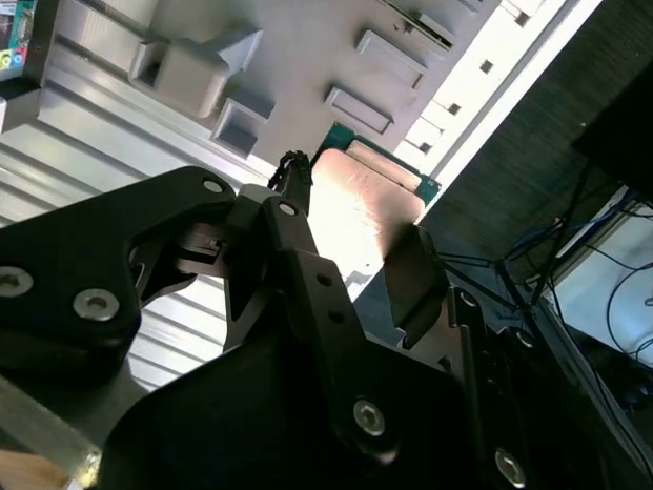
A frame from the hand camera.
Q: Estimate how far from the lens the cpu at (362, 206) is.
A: 6.1 inches.
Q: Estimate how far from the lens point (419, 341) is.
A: 4.9 inches.
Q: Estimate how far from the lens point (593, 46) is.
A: 41.1 inches.
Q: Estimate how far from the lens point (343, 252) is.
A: 6.5 inches.
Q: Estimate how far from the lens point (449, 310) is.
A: 4.5 inches.
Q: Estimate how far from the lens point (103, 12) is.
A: 12.3 inches.
